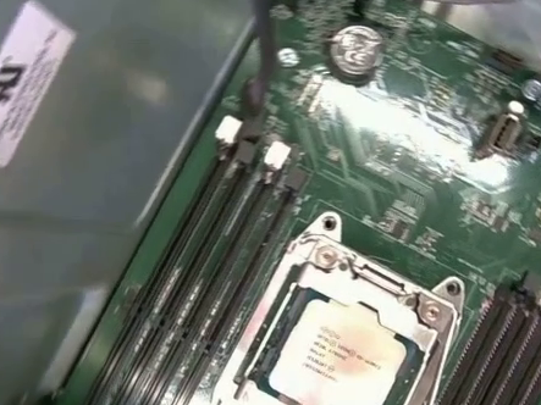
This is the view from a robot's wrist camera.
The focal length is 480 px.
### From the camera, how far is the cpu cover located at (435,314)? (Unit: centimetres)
about 18.1 cm

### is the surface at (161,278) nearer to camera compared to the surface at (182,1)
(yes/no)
no

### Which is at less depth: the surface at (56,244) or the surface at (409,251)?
the surface at (56,244)

